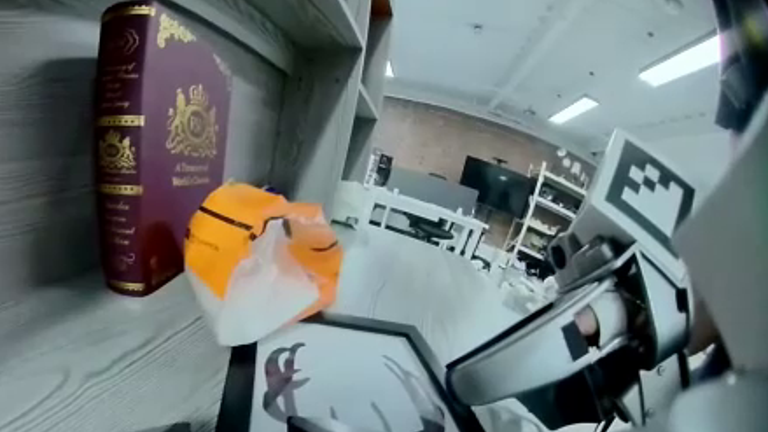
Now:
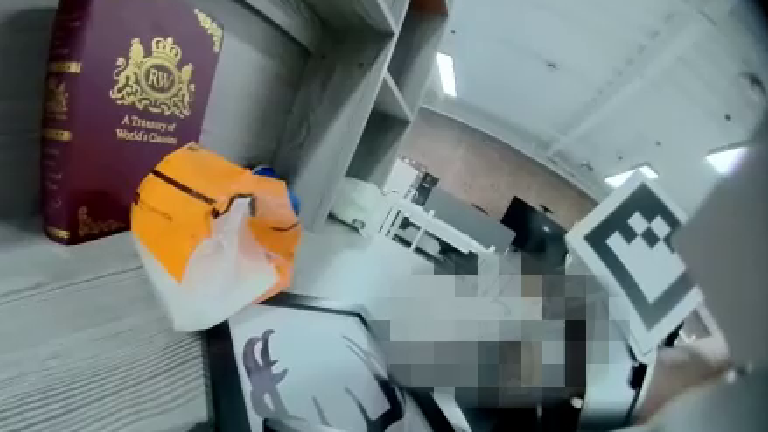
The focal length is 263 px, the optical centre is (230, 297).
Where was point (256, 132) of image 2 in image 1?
[253, 156]
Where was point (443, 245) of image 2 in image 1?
[412, 218]
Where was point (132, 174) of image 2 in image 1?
[184, 215]
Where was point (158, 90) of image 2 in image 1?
[196, 135]
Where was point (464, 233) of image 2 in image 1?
[430, 203]
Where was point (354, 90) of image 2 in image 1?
[335, 104]
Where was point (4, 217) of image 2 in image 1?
[56, 281]
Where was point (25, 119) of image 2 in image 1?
[66, 176]
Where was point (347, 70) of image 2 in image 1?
[325, 87]
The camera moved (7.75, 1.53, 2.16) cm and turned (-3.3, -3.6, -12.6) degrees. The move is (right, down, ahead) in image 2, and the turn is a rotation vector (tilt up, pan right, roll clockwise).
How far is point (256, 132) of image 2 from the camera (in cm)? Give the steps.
In image 1: (253, 156)
Lens distortion: too large to triangulate
Depth ≈ 36.6 cm
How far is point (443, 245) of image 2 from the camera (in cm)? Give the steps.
In image 1: (412, 218)
Lens distortion: too large to triangulate
Depth ≈ 272.0 cm
